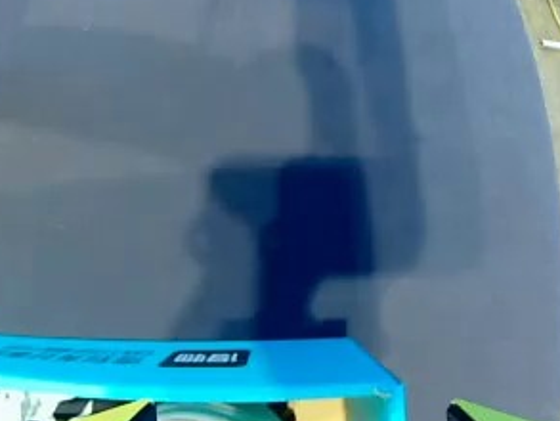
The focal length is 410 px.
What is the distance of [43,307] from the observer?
32.5cm

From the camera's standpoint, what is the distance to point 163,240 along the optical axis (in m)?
0.335

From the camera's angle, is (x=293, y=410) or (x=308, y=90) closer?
(x=293, y=410)

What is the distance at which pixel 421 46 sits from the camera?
36.7 centimetres

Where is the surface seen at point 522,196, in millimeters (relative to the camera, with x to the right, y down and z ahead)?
(235, -19, 344)

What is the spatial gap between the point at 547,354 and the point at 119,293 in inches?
16.23

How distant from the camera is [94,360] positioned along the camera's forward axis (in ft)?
0.791

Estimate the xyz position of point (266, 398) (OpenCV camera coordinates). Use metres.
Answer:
(-0.007, 0.091, 0.182)

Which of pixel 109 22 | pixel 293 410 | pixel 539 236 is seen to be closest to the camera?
pixel 293 410

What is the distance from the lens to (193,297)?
1.074 feet

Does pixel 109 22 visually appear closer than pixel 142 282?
No

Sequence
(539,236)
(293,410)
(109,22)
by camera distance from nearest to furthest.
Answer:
1. (293,410)
2. (539,236)
3. (109,22)

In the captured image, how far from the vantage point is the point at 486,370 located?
1.041ft

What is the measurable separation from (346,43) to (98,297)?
0.328 m

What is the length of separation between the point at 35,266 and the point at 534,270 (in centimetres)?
47.8

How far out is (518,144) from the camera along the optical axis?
35.3 cm

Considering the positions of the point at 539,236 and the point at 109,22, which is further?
the point at 109,22

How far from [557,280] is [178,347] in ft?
1.181

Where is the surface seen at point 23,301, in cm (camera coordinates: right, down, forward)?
(-24.8, 8.0, 32.5)

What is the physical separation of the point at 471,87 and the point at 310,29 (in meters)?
0.168

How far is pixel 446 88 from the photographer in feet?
1.182

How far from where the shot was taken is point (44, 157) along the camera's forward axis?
34.7 centimetres

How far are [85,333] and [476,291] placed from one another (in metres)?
0.356
